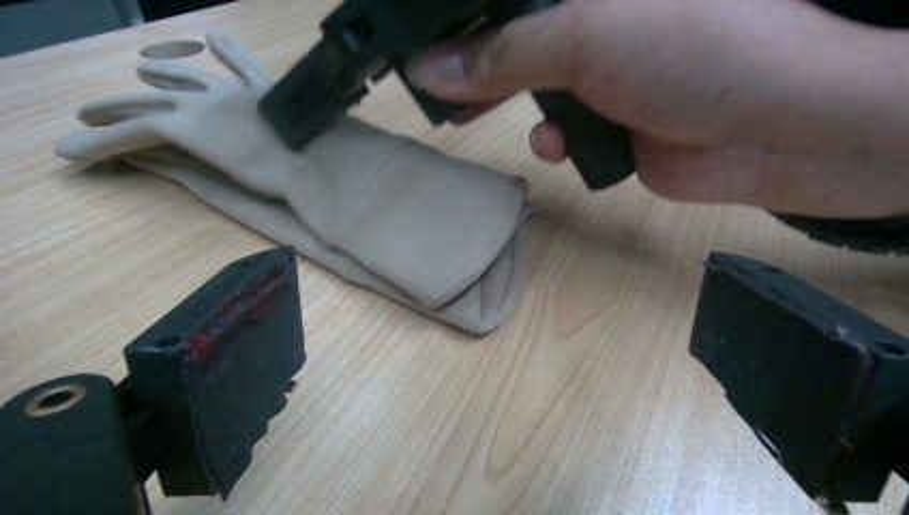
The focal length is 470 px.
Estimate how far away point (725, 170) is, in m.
0.148
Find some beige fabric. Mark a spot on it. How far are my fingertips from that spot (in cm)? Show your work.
Where the fingertips would meet: at (494, 288), depth ≈ 11.4 cm
Beige fabric: at (406, 217), depth ≈ 18.6 cm
Ahead = object depth − fingertip depth = 18.6 − 11.4 = 7.2 cm
Right of the fingertips ≈ -2.9 cm
Down from the fingertips ≈ -2.3 cm
Total distance = √(ahead² + right² + down²) = √(7.2² + (-2.9)² + (-2.3)²) = 8.1 cm
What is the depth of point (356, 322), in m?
0.174
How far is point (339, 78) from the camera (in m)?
0.165
